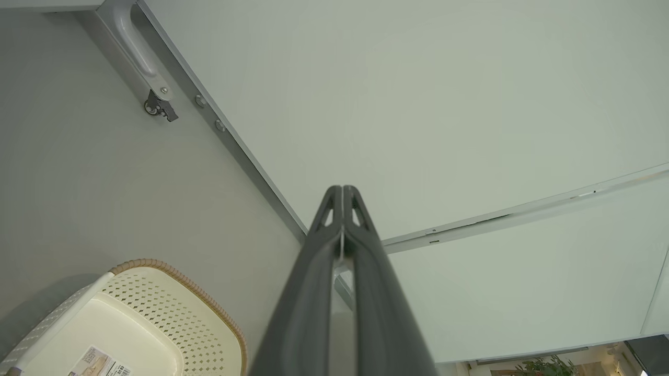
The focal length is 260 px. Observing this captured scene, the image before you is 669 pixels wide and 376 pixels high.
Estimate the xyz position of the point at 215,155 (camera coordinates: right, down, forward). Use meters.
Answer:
(-0.350, -0.074, 0.751)

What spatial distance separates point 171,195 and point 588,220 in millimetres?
1179

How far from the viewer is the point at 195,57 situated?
63.9cm

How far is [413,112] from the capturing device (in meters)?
0.658

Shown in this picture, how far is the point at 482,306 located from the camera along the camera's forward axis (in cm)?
106.5

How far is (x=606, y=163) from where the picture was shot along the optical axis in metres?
0.652

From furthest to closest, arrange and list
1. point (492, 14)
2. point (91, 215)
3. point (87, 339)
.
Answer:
point (492, 14), point (91, 215), point (87, 339)

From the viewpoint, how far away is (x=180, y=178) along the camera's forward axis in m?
0.624

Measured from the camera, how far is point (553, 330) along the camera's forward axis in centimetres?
111.2

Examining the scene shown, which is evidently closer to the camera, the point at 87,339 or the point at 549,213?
the point at 87,339

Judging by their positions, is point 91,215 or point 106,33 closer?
point 91,215

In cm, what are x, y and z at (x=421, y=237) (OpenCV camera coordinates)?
(30.5, 20.1, 90.6)

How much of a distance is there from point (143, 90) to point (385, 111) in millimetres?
589

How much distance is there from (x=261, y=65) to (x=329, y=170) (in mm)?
339

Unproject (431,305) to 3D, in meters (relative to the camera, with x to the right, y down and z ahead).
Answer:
(0.418, 0.543, 1.105)

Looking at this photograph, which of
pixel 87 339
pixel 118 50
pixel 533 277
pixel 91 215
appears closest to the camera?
pixel 87 339

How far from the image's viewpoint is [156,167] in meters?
0.575

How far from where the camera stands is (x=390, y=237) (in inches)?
35.92

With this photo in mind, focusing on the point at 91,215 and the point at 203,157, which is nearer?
the point at 91,215

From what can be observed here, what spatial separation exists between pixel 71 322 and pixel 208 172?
1.398 feet

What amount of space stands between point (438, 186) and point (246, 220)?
589mm

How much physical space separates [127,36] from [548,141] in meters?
1.003

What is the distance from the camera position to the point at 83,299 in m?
0.265
